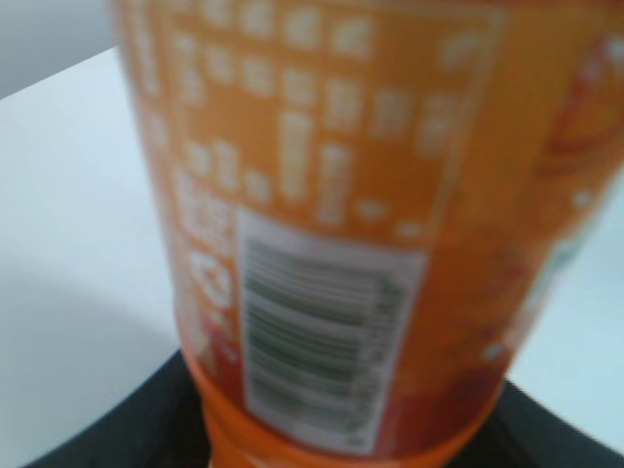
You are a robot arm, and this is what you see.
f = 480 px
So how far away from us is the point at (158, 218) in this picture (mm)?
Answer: Around 255 millimetres.
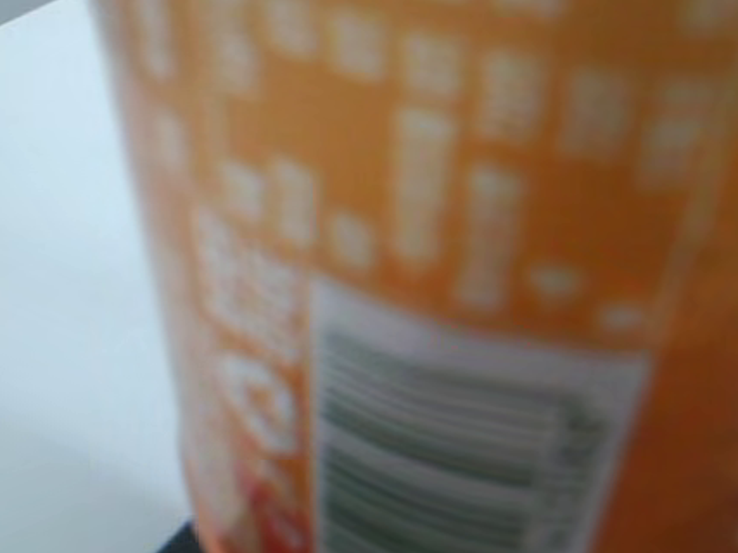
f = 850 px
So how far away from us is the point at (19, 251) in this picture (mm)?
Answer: Around 275 millimetres.
